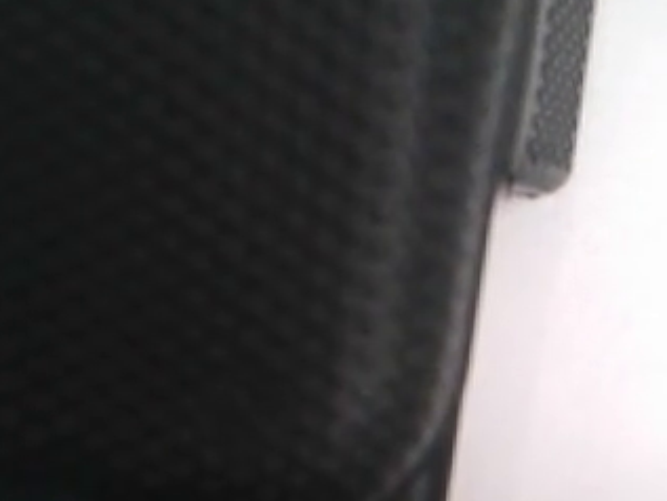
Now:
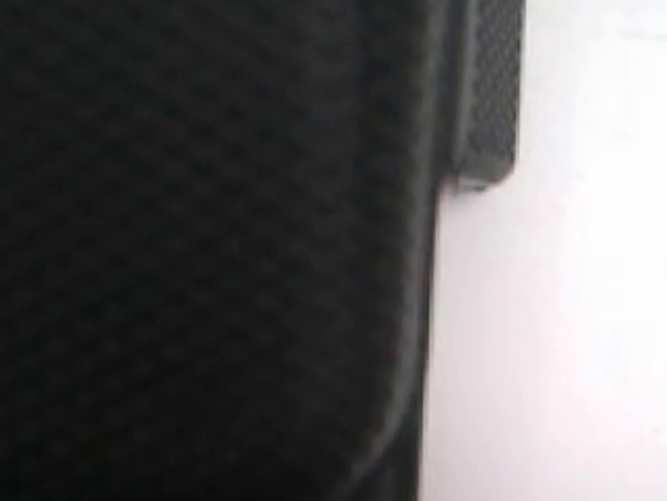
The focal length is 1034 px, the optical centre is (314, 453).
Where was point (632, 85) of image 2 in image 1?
out of view
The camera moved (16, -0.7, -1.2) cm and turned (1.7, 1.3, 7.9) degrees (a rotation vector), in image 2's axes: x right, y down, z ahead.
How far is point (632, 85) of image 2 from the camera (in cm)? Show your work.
In image 1: out of view, so can't triangulate
Estimated depth ~ 11.5 cm
